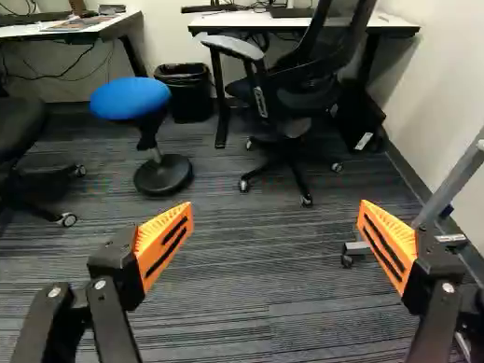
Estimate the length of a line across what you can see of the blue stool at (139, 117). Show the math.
True span ≈ 59.7 cm
Endpoints: (117, 80), (181, 186)
Apparent span = √((181 − 117)² + (186 − 80)²) = 124 px
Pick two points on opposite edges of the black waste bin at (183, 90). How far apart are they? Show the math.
True span ≈ 43.9 cm
Endpoints: (181, 64), (187, 122)
Apparent span = √((187 − 181)² + (122 − 64)²) = 58 px
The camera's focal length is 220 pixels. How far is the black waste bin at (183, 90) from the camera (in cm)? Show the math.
Distance = focal length × true span ÷ apparent span = 220 × 43.9 ÷ 58 = 166.5 cm
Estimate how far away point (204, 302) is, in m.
0.861
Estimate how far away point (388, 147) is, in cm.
153.3
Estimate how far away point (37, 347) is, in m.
0.078
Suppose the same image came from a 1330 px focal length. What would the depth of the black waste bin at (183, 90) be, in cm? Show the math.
Distance = focal length × true span ÷ apparent span = 1330 × 43.9 ÷ 58 = 1006.7 cm
